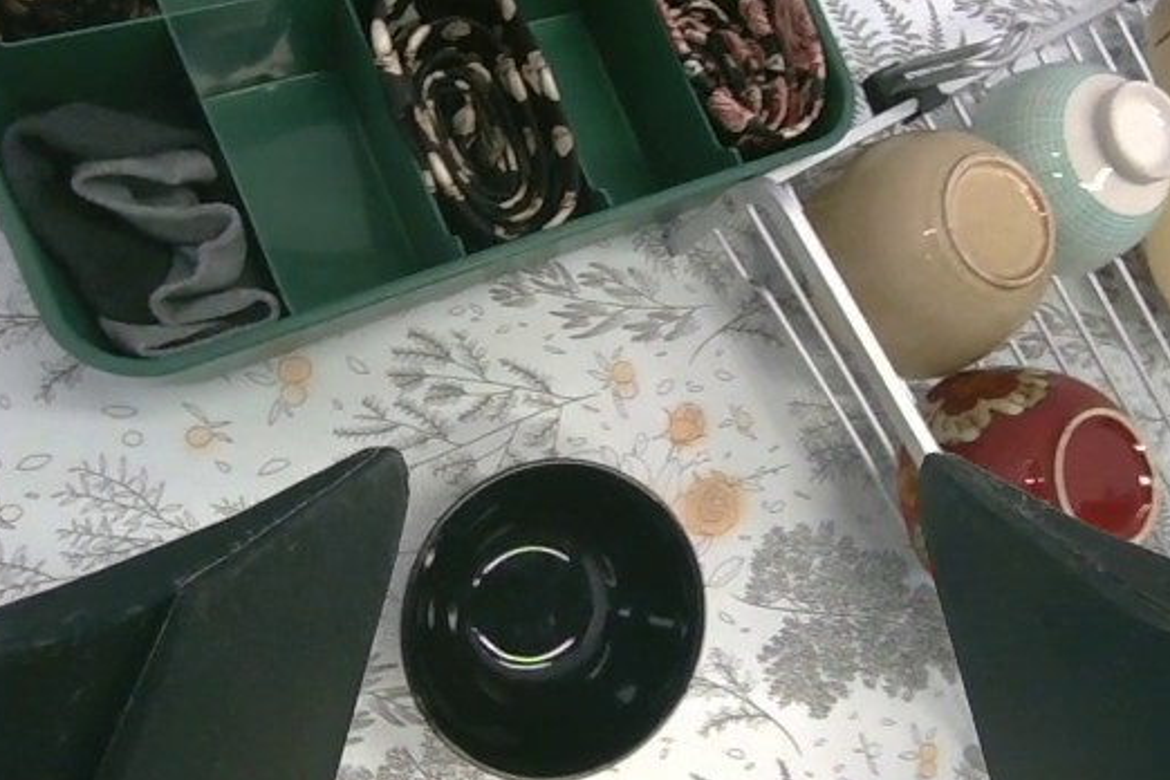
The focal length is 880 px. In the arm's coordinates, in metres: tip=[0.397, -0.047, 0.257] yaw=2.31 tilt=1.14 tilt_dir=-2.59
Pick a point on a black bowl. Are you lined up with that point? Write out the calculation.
Black bowl: pixel (554, 615)
Where the gripper would land if lowered vertically: (467, 520)
Gap right in the image ≈ 0.043 m
Gap up in the image ≈ -0.036 m
Image right, in the arm's axes = (cos(yaw), sin(yaw)) = (cos(2.31), sin(2.31)) = (-0.674, 0.739)
Image up, in the arm's axes = (-sin(yaw), cos(yaw)) = (-0.739, -0.674)
Move = gap right · image right + gap up · image up = 0.043 · (-0.674, 0.739) + (-0.036) · (-0.739, -0.674) = (-0.002, 0.056) m
Goal = tip + move = (0.397, -0.047) + (-0.002, 0.056) = (0.395, 0.009) m
Length of the move = √((-0.002)² + 0.056²) = 0.056 m
Lined up (within 0.02 m)? 0.056 ≥ 0.02, so no
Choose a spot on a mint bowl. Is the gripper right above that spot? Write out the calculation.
Mint bowl: pixel (1079, 158)
Where the gripper would land if lowered vertically: (467, 520)
Gap right in the image ≈ 0.263 m
Gap up in the image ≈ 0.170 m
Image right, in the arm's axes = (cos(yaw), sin(yaw)) = (cos(2.31), sin(2.31)) = (-0.674, 0.739)
Image up, in the arm's axes = (-sin(yaw), cos(yaw)) = (-0.739, -0.674)
Move = gap right · image right + gap up · image up = 0.263 · (-0.674, 0.739) + 0.170 · (-0.739, -0.674) = (-0.303, 0.080) m
Goal = tip + move = (0.397, -0.047) + (-0.303, 0.080) = (0.094, 0.033) m
Length of the move = √((-0.303)² + 0.080²) = 0.313 m
Lined up (within 0.02 m)? 0.313 ≥ 0.02, so no
